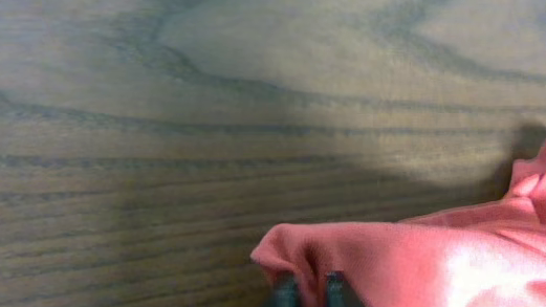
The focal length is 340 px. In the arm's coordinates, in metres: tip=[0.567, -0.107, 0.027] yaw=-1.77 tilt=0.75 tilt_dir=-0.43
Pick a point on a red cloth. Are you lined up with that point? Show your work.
Red cloth: at (506, 277)
Going straight down, the gripper lands at: (292, 282)
Error right in the image ~ 0.074 m
Error up in the image ~ 0.003 m
Image right, in the arm's axes = (cos(yaw), sin(yaw)) = (cos(-1.77), sin(-1.77)) = (-0.198, -0.980)
Image up, in the arm's axes = (-sin(yaw), cos(yaw)) = (0.980, -0.198)
Move = error right * image right + error up * image up = 0.074 * (-0.198, -0.980) + 0.003 * (0.980, -0.198) = (-0.012, -0.073) m
Target = tip + move = (0.567, -0.107) + (-0.012, -0.073) = (0.555, -0.180) m
Distance to move = sqrt((-0.012)**2 + (-0.073)**2) = 0.074 m
Lined up (within 0.02 m)? 0.074 >= 0.02, so no
